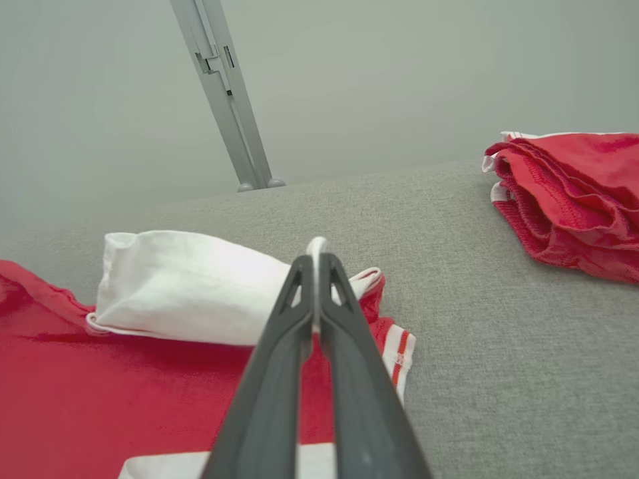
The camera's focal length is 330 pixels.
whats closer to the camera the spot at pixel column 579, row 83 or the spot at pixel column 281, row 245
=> The spot at pixel column 281, row 245.
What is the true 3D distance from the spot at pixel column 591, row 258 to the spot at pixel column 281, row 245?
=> 0.214 metres.
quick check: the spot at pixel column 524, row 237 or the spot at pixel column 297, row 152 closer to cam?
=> The spot at pixel column 524, row 237.
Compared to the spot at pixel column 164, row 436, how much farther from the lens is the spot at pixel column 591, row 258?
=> 0.032 metres.
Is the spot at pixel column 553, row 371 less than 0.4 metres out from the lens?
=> Yes.
